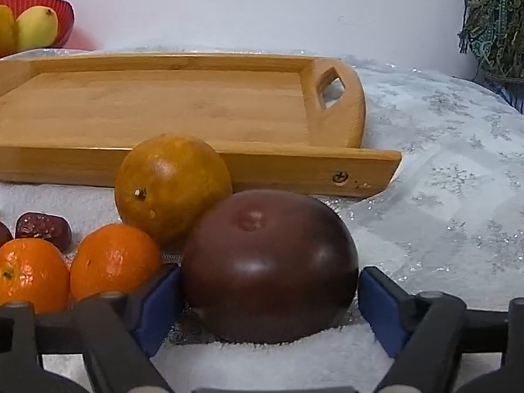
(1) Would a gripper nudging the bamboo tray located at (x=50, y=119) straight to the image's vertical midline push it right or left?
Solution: right
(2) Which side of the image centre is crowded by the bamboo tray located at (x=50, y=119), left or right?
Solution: left
